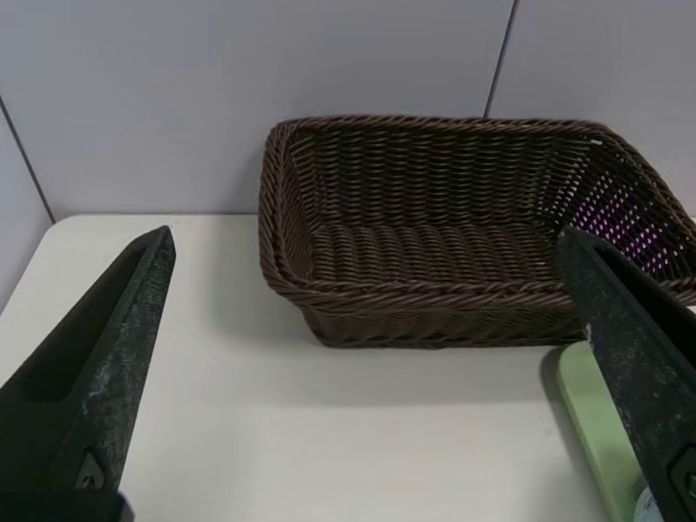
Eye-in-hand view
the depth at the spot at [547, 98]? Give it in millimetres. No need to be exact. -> 431 mm
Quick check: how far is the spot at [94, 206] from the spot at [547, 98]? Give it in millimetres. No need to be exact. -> 422 mm
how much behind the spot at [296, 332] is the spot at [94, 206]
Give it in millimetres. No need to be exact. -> 81 mm
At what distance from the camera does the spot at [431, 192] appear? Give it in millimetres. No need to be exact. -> 462 mm
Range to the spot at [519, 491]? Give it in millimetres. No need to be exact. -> 325 mm
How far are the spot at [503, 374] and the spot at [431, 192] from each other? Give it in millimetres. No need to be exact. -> 170 mm
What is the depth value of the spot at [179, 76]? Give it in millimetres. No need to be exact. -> 398 mm
